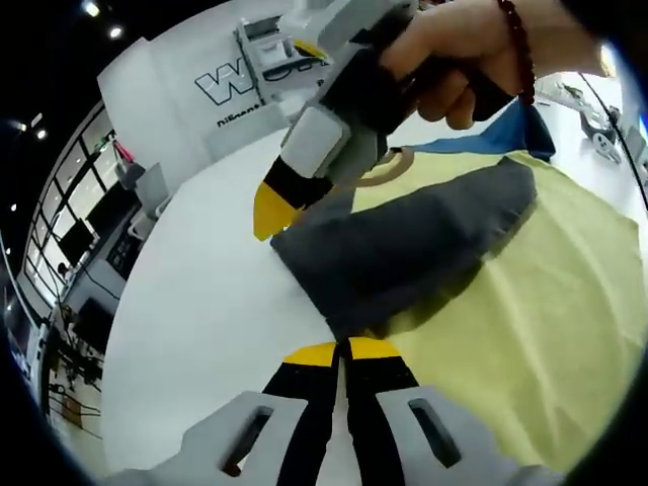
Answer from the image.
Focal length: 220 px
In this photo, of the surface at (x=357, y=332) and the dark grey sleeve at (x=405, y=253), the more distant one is the dark grey sleeve at (x=405, y=253).
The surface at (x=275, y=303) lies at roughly 0.166 m from the camera.
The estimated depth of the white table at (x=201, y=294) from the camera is 0.202 m.
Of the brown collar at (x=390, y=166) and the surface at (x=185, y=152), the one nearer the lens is the brown collar at (x=390, y=166).
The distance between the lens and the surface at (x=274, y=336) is 0.143 m.
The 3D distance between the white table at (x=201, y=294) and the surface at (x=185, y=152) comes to 2.482 m.
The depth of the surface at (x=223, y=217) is 0.325 m.
